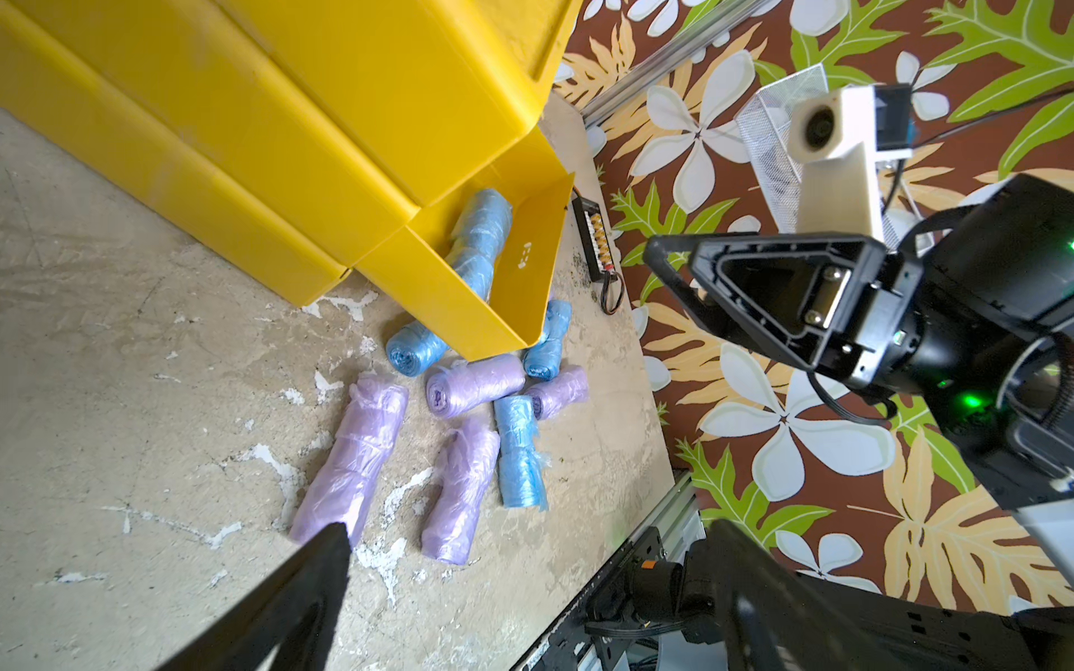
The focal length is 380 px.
Looking at the lilac roll at x=475, y=441, how wide is it? Roughly is fine.
34 millimeters
Range to the blue roll at x=542, y=357? Roughly is fine.
428 millimeters
How far from the camera would you say the lilac roll at x=475, y=441 is? Roughly is fine.
321 millimeters
